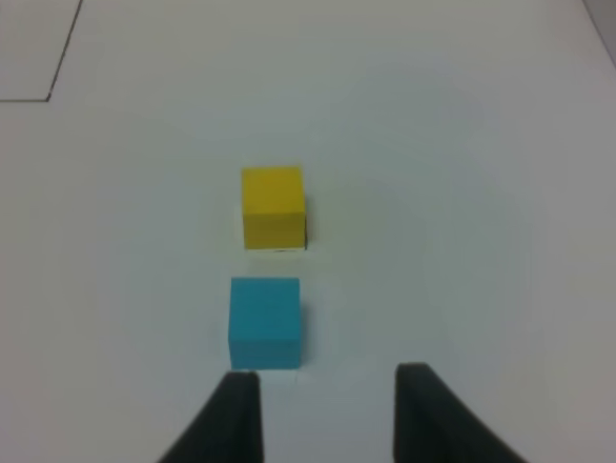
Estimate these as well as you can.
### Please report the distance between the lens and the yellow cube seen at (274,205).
about 40.8cm

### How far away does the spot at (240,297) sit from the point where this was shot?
about 36.7cm

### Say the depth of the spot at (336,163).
about 48.3cm

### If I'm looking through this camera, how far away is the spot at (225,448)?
about 8.8cm

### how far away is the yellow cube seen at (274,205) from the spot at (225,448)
about 32.3cm

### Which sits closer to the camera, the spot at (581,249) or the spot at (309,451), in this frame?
the spot at (309,451)

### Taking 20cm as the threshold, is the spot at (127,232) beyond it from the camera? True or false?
true

